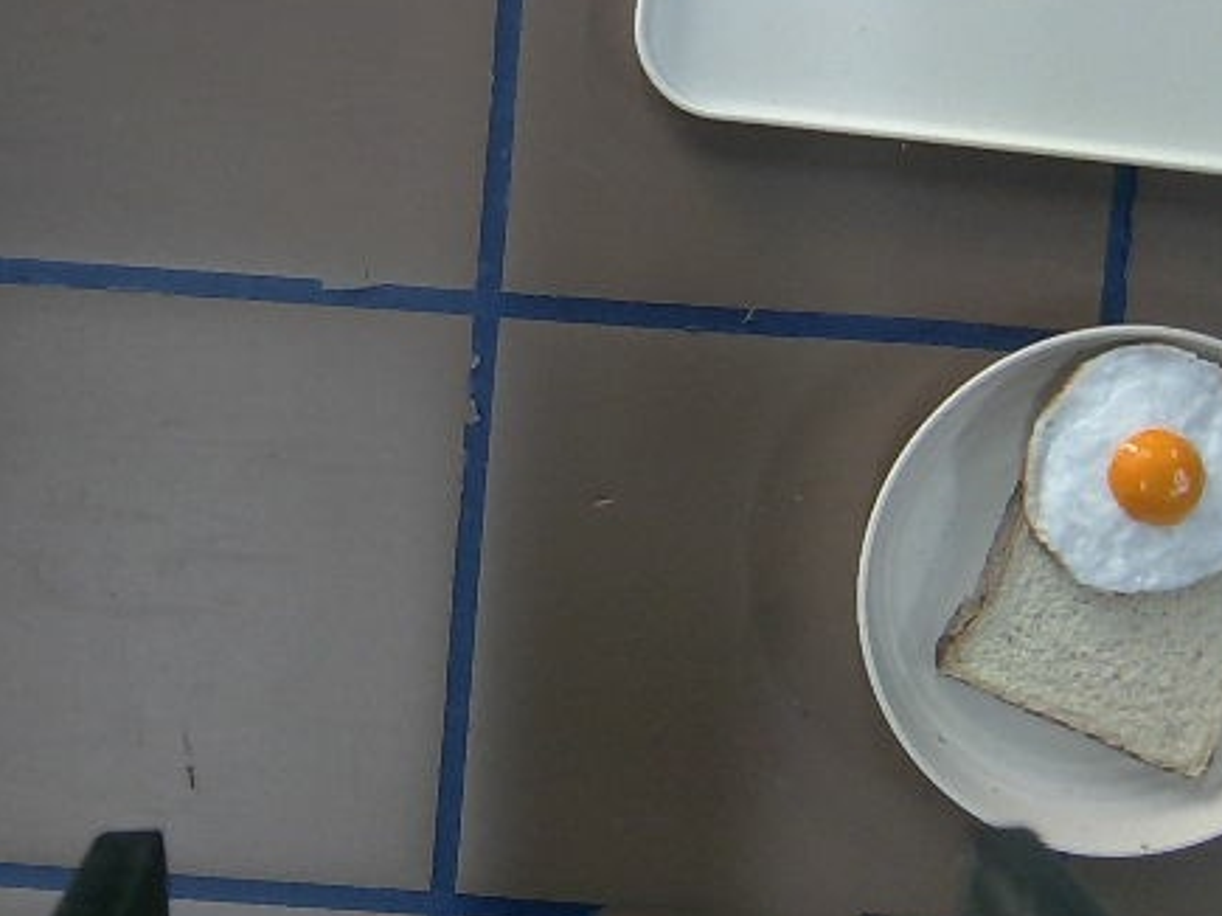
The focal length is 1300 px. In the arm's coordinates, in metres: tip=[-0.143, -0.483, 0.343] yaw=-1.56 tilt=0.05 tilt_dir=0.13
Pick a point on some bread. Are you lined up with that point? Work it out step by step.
Bread: at (1139, 672)
Where the gripper would land: (490, 494)
Offset right in the picture ≈ 0.243 m
Offset up in the picture ≈ -0.067 m
Picture right, in the arm's axes = (cos(yaw), sin(yaw)) = (cos(-1.56), sin(-1.56)) = (0.011, -1.000)
Picture up, in the arm's axes = (-sin(yaw), cos(yaw)) = (1.000, 0.011)
Move = offset right × picture right + offset up × picture up = 0.243 × (0.011, -1.000) + (-0.067) × (1.000, 0.011) = (-0.064, -0.244) m
New position = tip + move = (-0.143, -0.483) + (-0.064, -0.244) = (-0.207, -0.727) m
Distance to move = √((-0.064)² + (-0.244)²) = 0.252 m
Lined up (within 0.02 m)? 0.252 ≥ 0.02, so no
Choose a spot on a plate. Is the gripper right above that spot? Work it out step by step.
Plate: at (1015, 768)
Where the gripper would land: (490, 494)
Offset right in the picture ≈ 0.202 m
Offset up in the picture ≈ -0.106 m
Picture right, in the arm's axes = (cos(yaw), sin(yaw)) = (cos(-1.56), sin(-1.56)) = (0.011, -1.000)
Picture up, in the arm's axes = (-sin(yaw), cos(yaw)) = (1.000, 0.011)
Move = offset right × picture right + offset up × picture up = 0.202 × (0.011, -1.000) + (-0.106) × (1.000, 0.011) = (-0.104, -0.203) m
New position = tip + move = (-0.143, -0.483) + (-0.104, -0.203) = (-0.247, -0.686) m
Distance to move = √((-0.104)² + (-0.203)²) = 0.228 m
Lined up (within 0.02 m)? 0.228 ≥ 0.02, so no
